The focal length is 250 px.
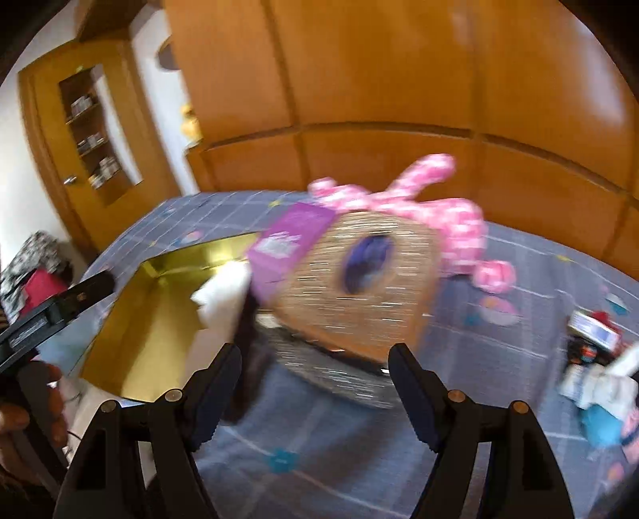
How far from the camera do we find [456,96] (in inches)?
11.04

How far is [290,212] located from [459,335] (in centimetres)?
24.8

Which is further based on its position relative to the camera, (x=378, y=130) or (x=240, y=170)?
(x=240, y=170)

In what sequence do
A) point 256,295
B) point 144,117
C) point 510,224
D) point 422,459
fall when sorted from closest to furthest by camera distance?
point 422,459
point 256,295
point 510,224
point 144,117

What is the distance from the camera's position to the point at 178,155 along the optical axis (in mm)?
1576

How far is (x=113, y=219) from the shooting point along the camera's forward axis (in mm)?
1366

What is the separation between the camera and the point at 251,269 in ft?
0.830

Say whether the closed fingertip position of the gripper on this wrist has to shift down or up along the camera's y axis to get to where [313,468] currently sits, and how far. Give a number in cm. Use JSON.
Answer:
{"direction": "down", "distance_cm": 13.4}

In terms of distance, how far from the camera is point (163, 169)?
1649 mm

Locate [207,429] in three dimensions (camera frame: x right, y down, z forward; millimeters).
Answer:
(-37, 53, 69)

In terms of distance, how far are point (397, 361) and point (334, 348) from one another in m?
0.061

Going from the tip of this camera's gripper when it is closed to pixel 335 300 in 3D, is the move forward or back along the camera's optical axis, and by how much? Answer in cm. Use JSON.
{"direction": "forward", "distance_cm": 4.7}

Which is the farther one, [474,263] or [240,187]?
[240,187]

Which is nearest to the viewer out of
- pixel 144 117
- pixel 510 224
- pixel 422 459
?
pixel 422 459

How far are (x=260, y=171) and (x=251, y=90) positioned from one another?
0.238 meters

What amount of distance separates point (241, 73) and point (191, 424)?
26.58 inches

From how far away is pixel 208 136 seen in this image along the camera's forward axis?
0.633 metres

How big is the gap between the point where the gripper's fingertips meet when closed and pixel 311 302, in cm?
5.3

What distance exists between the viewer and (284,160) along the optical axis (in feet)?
1.877

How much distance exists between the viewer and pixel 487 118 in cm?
27.5

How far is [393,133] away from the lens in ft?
1.304

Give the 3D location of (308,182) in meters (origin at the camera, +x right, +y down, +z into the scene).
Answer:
(-0.013, -0.242, 0.586)

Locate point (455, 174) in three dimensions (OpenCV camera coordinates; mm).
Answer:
(273, -201, 388)

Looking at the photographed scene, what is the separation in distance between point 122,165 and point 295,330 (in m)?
2.935

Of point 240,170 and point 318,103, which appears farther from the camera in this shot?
point 240,170

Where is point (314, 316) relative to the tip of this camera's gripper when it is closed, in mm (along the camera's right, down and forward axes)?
(-1, -10, 41)

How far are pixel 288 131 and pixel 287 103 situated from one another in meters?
0.071
